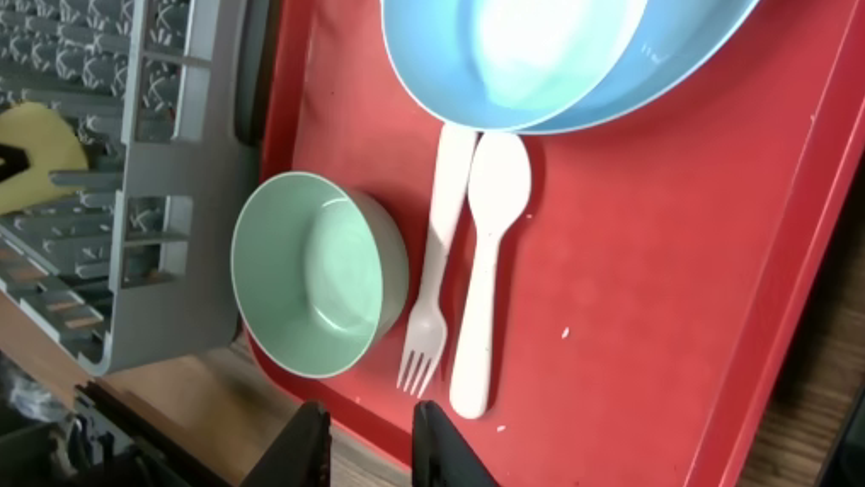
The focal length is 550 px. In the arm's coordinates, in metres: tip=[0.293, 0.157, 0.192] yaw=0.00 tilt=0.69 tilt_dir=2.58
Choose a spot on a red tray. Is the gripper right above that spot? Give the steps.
Red tray: at (647, 310)
Going straight down, the gripper lands at: (616, 271)
Gap right in the image ≈ 0.014 m
Gap up in the image ≈ -0.017 m
Image right, in the arm's axes = (cos(yaw), sin(yaw)) = (cos(0.00), sin(0.00)) = (1.000, 0.000)
Image up, in the arm's axes = (-sin(yaw), cos(yaw)) = (0.000, 1.000)
Move = gap right · image right + gap up · image up = 0.014 · (1.000, 0.000) + (-0.017) · (0.000, 1.000) = (0.014, -0.017) m
Target = tip + move = (0.293, 0.157) + (0.014, -0.017) = (0.307, 0.140) m
Distance to move = √(0.014² + (-0.017)²) = 0.022 m
Lined up (within 0.02 m)? 0.022 ≥ 0.02, so no
